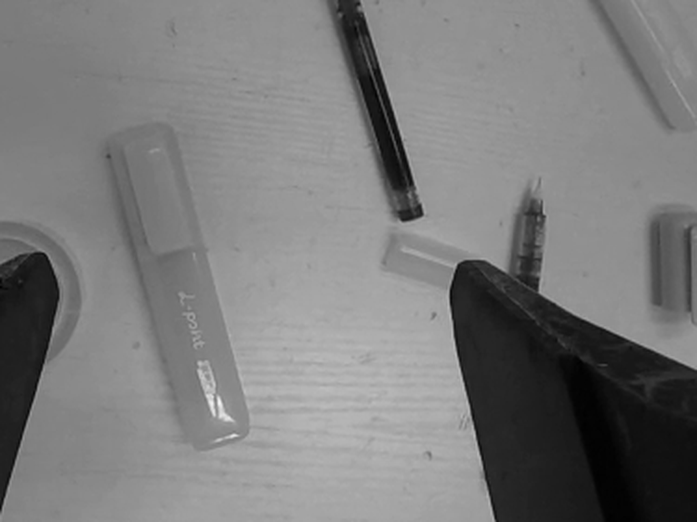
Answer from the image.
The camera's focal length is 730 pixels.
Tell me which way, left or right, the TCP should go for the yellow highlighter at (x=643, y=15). right
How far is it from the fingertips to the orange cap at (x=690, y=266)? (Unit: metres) approximately 0.223 meters
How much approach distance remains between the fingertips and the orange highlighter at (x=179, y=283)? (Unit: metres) approximately 0.056 meters
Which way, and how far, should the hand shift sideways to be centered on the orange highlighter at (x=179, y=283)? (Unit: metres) 0.029 meters left
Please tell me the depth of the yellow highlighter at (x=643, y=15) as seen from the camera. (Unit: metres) approximately 0.290 meters
